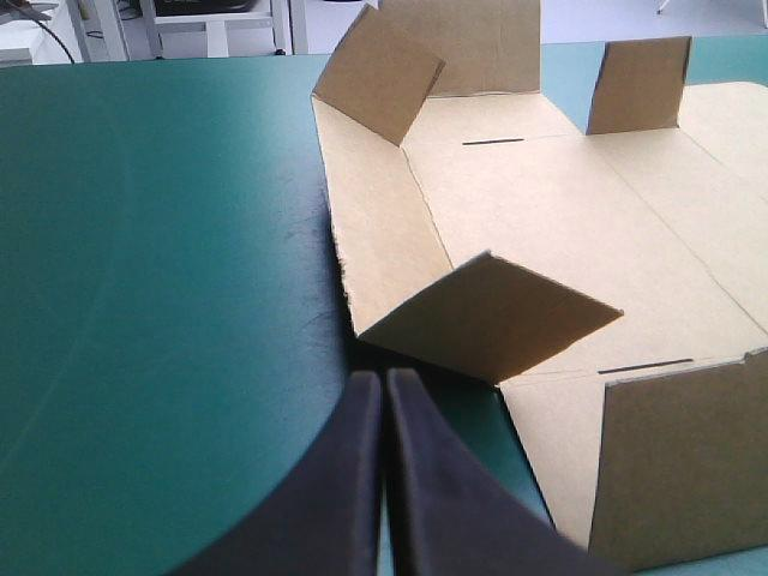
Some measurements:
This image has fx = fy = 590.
If we only count the gripper's forward direction, how far is the box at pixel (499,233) from the fingertips? A rough figure will do. -> It's 0.33 m.
side-to-side offset of the box from fingertips
A rough figure will do. -> Looks like 0.09 m to the right.
